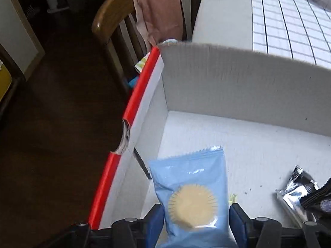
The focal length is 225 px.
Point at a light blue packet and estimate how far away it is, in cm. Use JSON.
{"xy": [191, 200], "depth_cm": 14.7}
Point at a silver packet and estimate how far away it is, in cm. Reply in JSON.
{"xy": [292, 195], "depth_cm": 22.0}
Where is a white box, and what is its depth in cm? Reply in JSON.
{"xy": [259, 91], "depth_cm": 23.3}
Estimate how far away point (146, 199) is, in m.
0.242
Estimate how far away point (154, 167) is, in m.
0.160
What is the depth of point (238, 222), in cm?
12.2
